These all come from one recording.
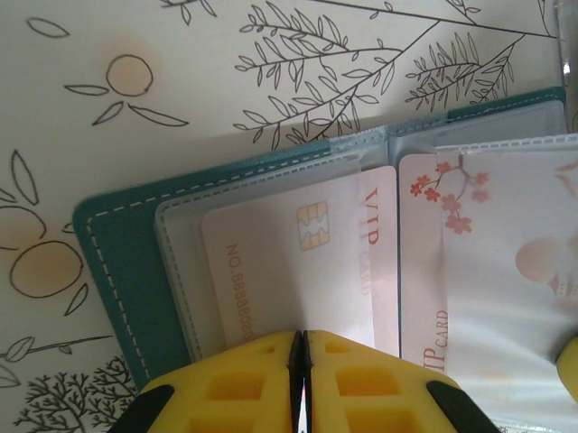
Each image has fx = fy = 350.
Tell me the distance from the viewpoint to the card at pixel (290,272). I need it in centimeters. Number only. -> 8.6
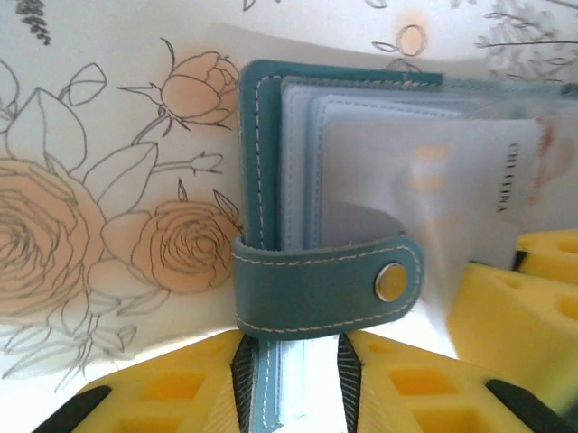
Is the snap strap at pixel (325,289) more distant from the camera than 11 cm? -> No.
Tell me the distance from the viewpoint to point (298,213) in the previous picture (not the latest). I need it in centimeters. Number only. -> 8.4
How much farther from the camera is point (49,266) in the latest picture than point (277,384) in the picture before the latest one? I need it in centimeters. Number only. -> 2.1
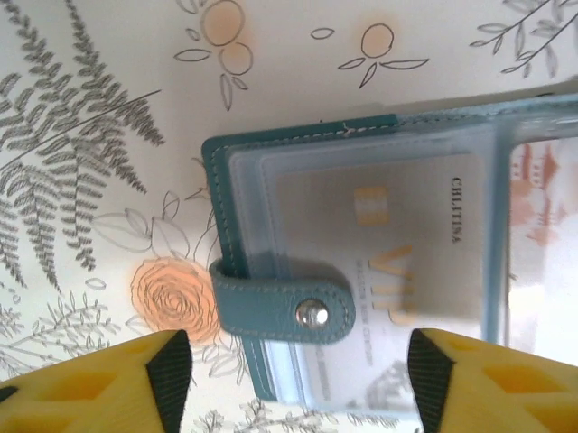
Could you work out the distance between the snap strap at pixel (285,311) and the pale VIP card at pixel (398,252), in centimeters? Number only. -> 3.7
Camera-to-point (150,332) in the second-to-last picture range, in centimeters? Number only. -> 9.6
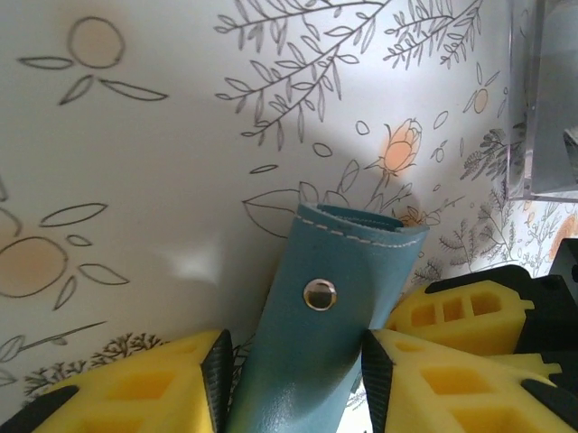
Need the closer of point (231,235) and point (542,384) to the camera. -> point (542,384)
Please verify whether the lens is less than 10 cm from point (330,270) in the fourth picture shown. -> Yes.
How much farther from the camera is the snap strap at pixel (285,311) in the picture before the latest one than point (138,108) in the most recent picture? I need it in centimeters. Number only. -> 3.9
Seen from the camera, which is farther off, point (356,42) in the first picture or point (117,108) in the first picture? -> point (356,42) in the first picture
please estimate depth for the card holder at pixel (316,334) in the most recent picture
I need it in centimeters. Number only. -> 8.7
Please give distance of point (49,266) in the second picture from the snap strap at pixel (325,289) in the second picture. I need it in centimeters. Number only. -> 6.7
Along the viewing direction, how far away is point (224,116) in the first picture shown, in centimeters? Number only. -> 8.0
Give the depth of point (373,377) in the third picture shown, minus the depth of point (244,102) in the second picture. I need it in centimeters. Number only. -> 3.8
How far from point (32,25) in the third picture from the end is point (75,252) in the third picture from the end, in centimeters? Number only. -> 5.0
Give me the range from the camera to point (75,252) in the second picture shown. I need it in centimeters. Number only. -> 8.5
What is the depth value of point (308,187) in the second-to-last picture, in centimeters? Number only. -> 10.0
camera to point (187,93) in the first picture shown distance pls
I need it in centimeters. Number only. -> 7.5
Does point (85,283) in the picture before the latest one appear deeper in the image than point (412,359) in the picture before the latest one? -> Yes.
